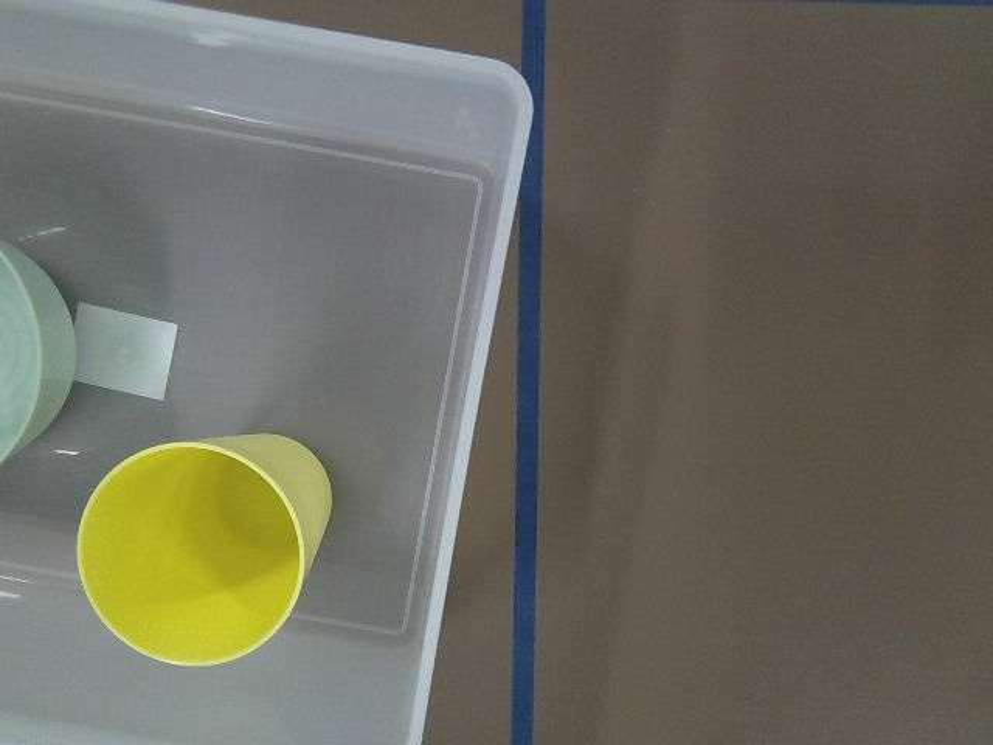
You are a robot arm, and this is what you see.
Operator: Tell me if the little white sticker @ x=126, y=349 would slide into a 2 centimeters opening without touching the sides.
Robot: no
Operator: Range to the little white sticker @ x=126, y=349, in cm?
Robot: about 32.0 centimeters
